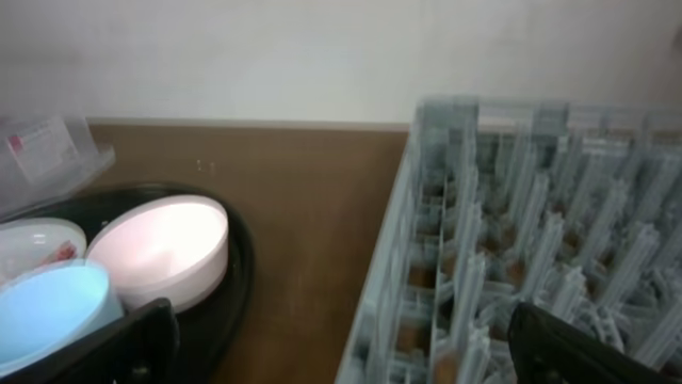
Prompt: Need depth of the spot at (635,328) from the camera. (in cm) Roughly is fine. Answer in JSON.
Response: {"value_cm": 24}

Prompt: camera to the spot at (132,95) distance pls
(in cm) Roughly is fine. Answer in JSON.
Response: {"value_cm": 67}

Prompt: Is the distance from the camera to the spot at (127,182) smaller than the distance from the camera to the spot at (386,272)? Answer in JSON.
Response: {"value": false}

Prompt: Where along the depth axis is the spot at (230,300), counting from the camera, in cm? Roughly is fine. Answer in JSON.
Response: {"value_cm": 30}

Prompt: Give the depth of the spot at (165,16) relative to the camera. (in cm) Roughly is fine. Answer in JSON.
Response: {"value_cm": 59}

